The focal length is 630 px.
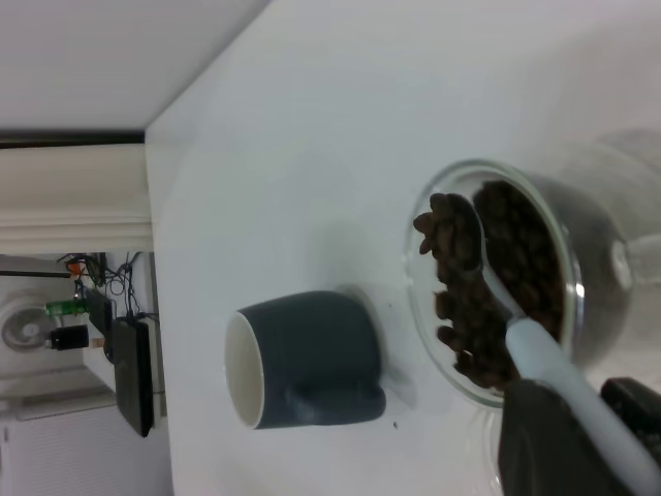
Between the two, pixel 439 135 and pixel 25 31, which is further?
pixel 25 31

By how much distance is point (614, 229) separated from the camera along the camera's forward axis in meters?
0.26

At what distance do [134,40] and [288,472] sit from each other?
1.498 ft

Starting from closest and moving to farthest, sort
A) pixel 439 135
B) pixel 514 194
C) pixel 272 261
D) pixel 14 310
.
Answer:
1. pixel 514 194
2. pixel 439 135
3. pixel 272 261
4. pixel 14 310

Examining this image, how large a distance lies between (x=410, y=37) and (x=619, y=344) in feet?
0.69

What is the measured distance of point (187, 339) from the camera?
0.88 m

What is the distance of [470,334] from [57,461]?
126.29 inches

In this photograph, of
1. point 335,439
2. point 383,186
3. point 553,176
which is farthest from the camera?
point 335,439

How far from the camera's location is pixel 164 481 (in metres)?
3.20

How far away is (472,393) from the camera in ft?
0.79

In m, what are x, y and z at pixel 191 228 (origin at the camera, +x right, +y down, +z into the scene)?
(-0.173, -0.032, 0.816)

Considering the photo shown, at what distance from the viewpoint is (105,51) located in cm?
67.8

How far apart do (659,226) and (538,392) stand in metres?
0.16

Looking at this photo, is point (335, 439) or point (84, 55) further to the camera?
point (84, 55)

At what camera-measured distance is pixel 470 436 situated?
35.5cm

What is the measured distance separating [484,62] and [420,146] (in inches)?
2.61

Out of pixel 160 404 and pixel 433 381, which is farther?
pixel 160 404

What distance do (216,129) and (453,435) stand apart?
0.45 metres

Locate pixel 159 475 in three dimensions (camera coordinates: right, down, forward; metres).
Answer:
(-0.831, 1.118, 3.183)

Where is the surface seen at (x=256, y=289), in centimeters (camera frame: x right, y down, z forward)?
(-6.8, 3.6, 62.8)

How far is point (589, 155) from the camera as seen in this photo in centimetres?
26.9

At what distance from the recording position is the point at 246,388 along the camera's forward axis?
1.418 ft

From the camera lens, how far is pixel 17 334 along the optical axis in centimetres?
310.9
